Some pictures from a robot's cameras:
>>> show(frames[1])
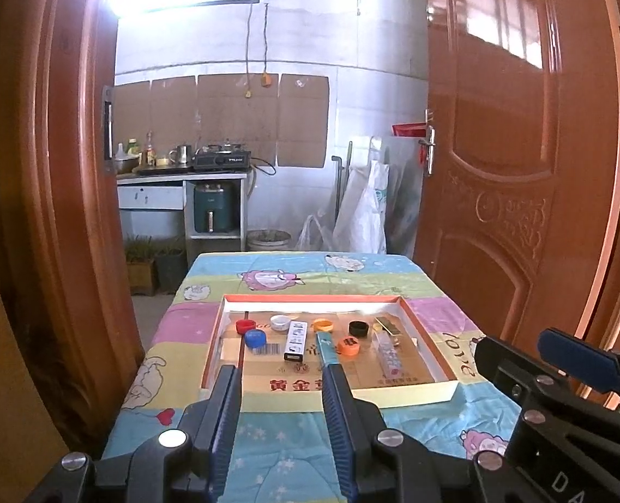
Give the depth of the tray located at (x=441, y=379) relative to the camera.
0.38 m
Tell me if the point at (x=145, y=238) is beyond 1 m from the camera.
yes
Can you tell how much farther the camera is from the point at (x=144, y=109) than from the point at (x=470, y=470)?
1.94 m
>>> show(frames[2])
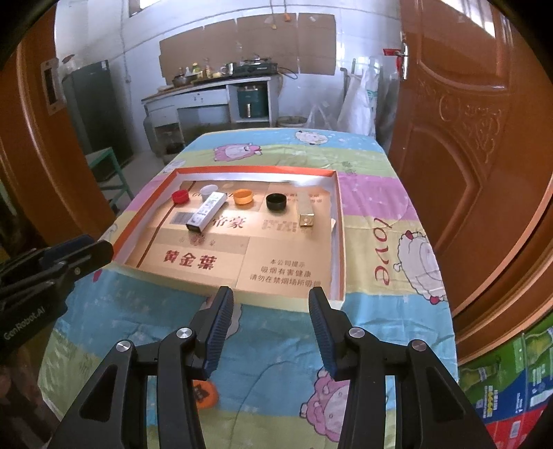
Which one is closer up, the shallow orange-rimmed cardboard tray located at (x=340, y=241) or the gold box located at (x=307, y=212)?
the shallow orange-rimmed cardboard tray
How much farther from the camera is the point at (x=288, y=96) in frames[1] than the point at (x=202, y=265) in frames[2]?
1.87 m
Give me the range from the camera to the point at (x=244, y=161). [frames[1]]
1.73 m
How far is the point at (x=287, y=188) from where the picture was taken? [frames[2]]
0.35 m
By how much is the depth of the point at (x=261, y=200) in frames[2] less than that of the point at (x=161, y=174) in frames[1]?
1.36 m
